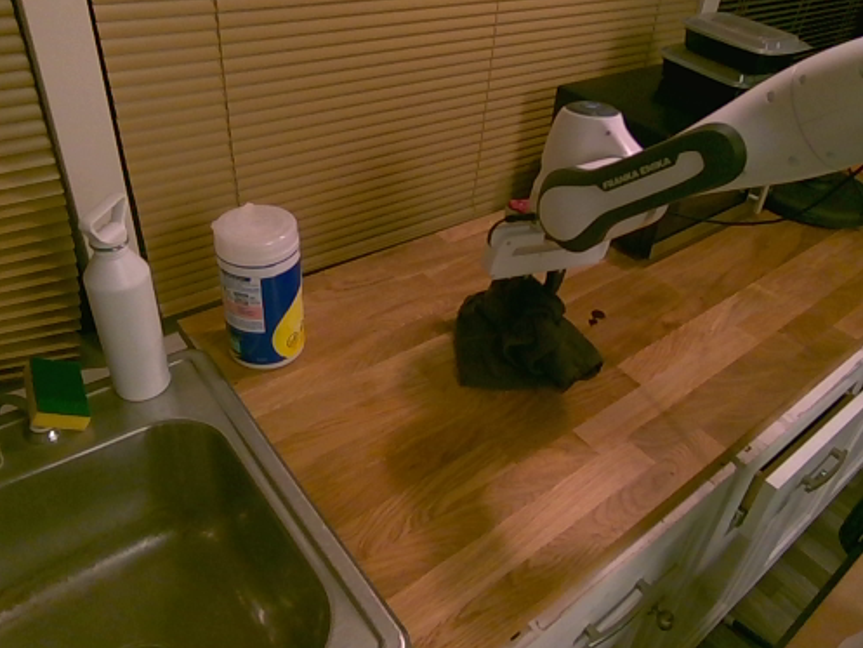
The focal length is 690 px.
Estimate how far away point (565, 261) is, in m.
1.014
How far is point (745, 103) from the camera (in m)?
0.660
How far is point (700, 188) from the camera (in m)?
0.682
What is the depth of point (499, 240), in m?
0.950
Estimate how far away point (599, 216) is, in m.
0.762
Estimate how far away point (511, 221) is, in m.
0.937
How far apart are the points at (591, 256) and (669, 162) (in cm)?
35.0
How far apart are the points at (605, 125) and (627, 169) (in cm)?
14.2
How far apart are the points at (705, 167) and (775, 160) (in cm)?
6.1
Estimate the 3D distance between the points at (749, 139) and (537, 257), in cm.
38.4
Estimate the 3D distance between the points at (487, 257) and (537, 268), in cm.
7.8
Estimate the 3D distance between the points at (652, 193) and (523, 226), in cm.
26.5
